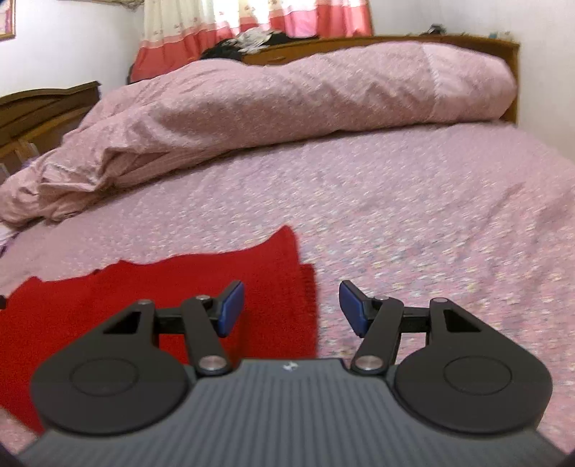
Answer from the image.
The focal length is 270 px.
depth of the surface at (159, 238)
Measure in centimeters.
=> 34.8 centimeters
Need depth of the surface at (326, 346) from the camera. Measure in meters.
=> 0.165 meters
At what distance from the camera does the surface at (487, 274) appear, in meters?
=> 0.181 meters
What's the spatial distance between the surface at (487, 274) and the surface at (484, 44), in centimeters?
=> 192.7 centimeters
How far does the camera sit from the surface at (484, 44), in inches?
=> 44.5 inches
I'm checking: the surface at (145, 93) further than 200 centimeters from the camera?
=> no
